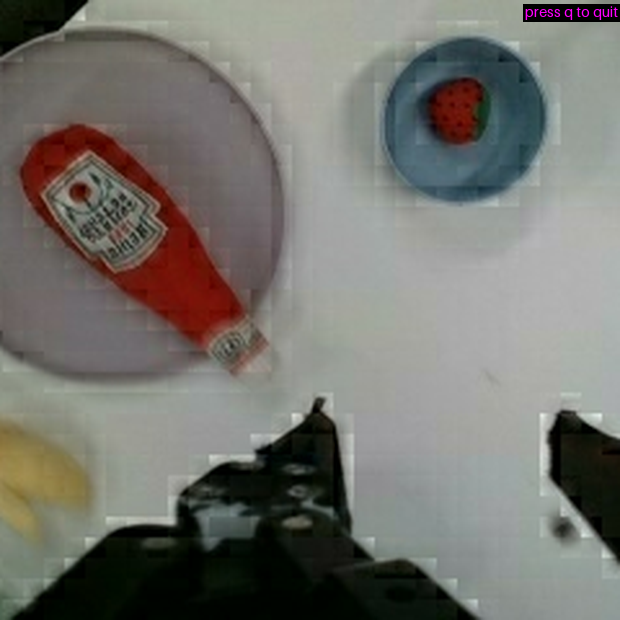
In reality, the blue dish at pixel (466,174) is 10.8 centimetres wide.
